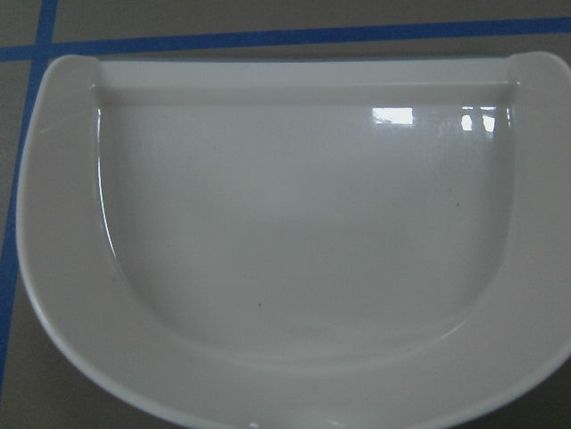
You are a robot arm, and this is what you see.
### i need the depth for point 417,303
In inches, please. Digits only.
7.5

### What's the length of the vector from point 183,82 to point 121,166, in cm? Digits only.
5.4

